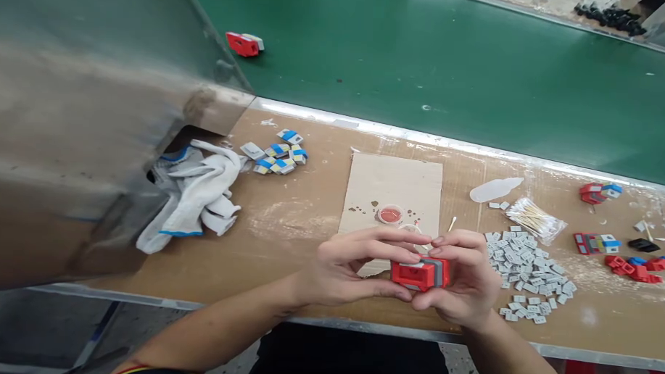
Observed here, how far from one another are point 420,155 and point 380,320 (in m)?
0.34

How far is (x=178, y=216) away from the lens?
0.30 meters

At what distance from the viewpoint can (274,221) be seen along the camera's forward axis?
1.177 feet

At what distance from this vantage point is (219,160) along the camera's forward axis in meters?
0.36

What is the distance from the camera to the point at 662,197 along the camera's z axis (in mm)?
320

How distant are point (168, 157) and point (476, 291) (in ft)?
1.44

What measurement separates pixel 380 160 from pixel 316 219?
6.49 inches

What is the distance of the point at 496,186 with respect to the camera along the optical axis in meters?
0.29

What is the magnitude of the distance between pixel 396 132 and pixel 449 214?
21.6 cm

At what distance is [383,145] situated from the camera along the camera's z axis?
397 millimetres

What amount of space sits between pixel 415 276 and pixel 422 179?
9.53 inches

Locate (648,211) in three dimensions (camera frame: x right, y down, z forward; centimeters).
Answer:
(61.0, 5.9, 31.1)

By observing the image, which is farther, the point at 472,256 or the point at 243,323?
the point at 243,323

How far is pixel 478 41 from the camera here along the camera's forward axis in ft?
1.68

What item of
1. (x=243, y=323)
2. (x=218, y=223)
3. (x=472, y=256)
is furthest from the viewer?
(x=218, y=223)

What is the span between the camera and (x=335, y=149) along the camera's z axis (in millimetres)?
398

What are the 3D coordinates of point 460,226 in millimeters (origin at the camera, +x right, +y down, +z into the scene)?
(206, 83, 329)

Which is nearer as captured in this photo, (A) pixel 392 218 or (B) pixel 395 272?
(B) pixel 395 272

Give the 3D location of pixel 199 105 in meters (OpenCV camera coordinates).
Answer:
(-0.162, -0.137, 0.348)

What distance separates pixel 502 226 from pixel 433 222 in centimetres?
12.4

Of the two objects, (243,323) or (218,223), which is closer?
(243,323)

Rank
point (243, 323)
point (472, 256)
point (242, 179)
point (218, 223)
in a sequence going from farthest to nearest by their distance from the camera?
1. point (242, 179)
2. point (218, 223)
3. point (243, 323)
4. point (472, 256)

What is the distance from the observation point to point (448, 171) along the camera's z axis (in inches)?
14.42
